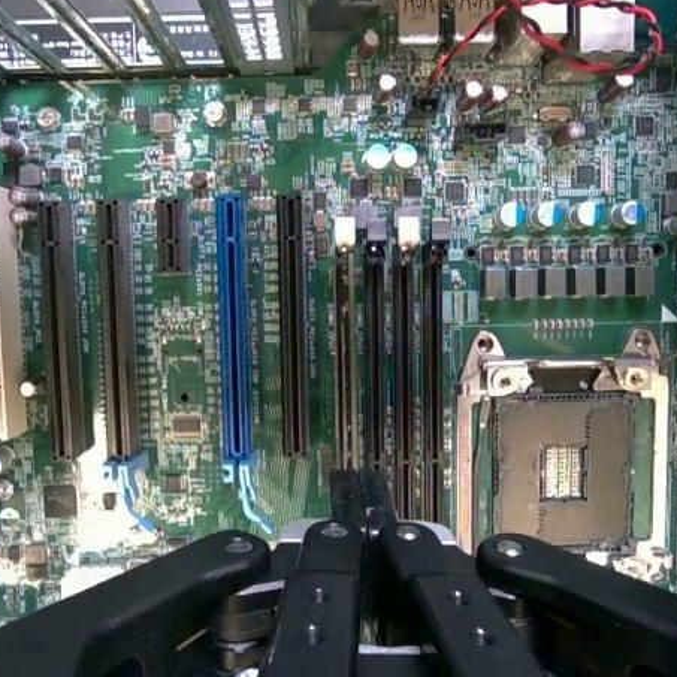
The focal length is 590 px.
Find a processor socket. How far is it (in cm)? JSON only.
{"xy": [567, 459], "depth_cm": 21.2}
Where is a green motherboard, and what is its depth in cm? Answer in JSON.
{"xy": [193, 363], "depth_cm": 21.2}
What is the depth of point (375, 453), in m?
0.211
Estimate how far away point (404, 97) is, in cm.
20.5
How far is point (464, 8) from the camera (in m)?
0.187
